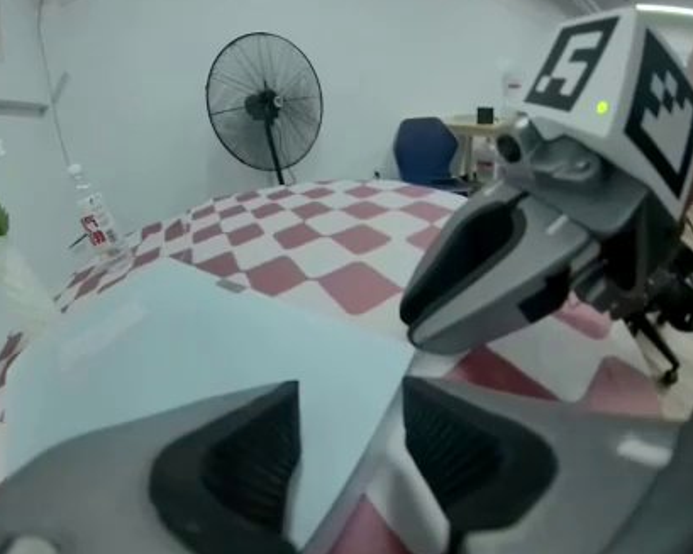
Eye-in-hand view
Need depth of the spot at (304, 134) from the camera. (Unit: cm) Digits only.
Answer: 145.5
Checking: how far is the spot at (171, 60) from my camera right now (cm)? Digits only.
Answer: 98.3
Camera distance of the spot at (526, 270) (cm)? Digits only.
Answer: 10.0
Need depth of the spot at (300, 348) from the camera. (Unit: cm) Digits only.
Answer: 15.0
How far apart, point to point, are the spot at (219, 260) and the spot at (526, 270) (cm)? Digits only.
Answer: 39.5
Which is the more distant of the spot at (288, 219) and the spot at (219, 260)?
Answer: spot at (288, 219)
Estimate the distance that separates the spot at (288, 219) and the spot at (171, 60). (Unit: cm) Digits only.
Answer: 151.1
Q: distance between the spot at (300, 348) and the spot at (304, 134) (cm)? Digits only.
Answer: 162.6
